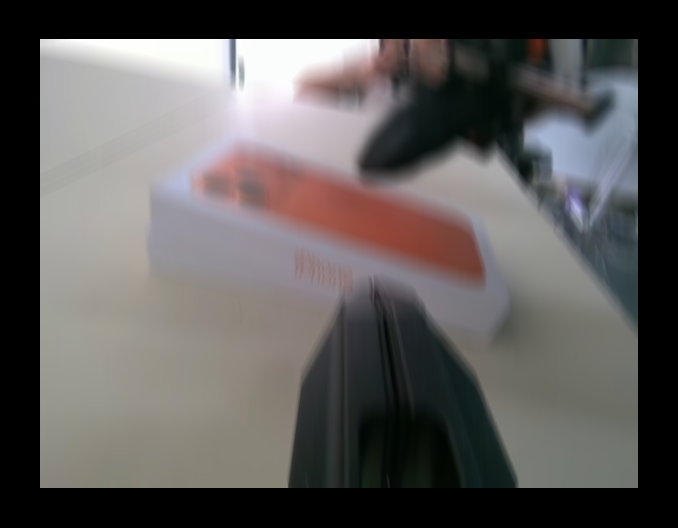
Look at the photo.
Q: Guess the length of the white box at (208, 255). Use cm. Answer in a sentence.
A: The longest measurement of the white box at (208, 255) is around 18.1cm.
